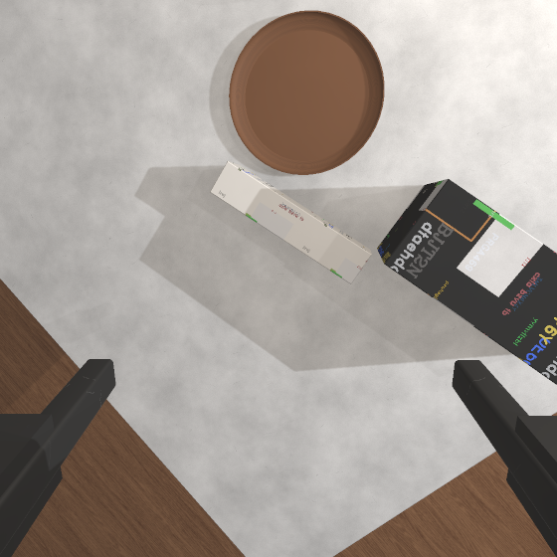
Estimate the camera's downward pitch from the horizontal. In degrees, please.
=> 77
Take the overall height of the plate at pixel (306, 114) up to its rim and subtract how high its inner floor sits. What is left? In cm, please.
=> 1
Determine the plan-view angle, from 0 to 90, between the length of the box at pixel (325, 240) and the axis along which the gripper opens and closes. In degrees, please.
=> 32
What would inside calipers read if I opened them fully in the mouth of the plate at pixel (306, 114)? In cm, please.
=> 15
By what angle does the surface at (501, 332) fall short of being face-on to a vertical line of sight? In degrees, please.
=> 0
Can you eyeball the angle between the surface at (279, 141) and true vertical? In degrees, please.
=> 90
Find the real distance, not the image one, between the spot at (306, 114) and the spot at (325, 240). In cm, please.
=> 14
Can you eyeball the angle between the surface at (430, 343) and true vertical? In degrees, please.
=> 90
